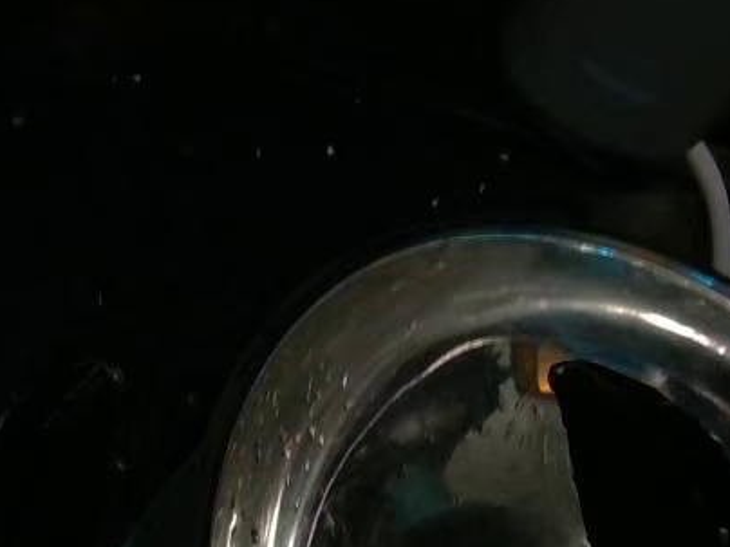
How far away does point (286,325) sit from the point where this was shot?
148 mm
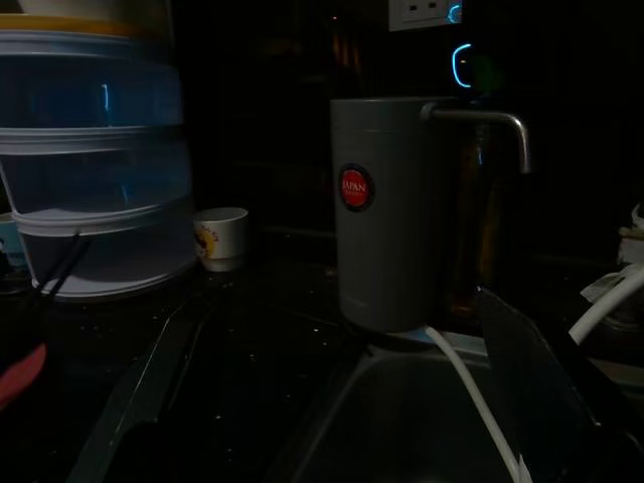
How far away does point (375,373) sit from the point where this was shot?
436 mm
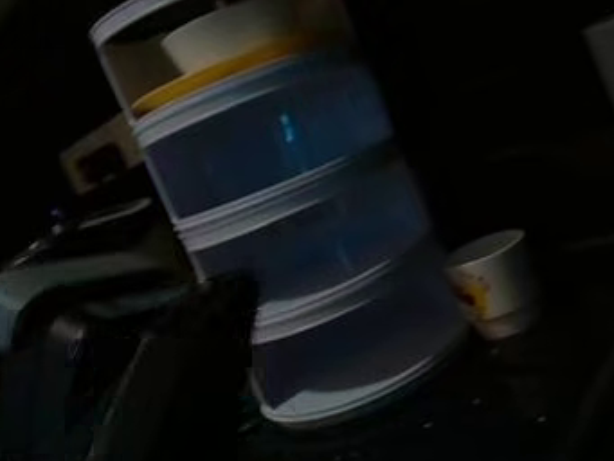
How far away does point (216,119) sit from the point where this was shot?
665 mm
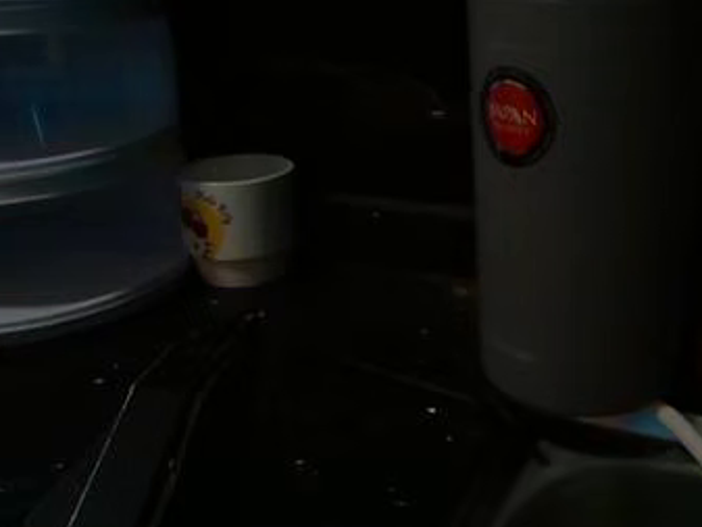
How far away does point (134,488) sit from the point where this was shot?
74 mm
